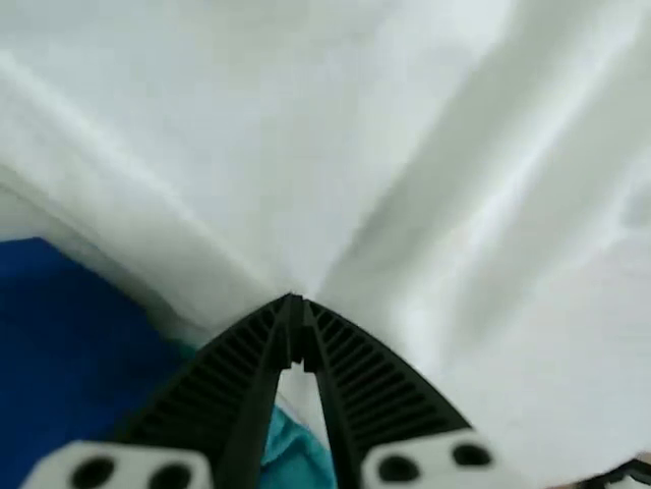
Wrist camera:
need distance the blue shirt at pixel (71, 337) to the white shirt at pixel (356, 153)
(in centimeters)
Roughly 8.6 cm
Estimate how far from the lens the white shirt at pixel (356, 153) is. (in centimeters)
Roughly 11.0 cm
What's the z-distance of the spot at (484, 206) from the camera? (in centimeters)
Roughly 12.0 cm
Relative to the camera, is the spot at (552, 153) nearer than the spot at (483, 474)?
No
Could you tell me how far apart the spot at (483, 474) and the spot at (484, 206) really are? (in centimeters)
Roughly 6.8 cm
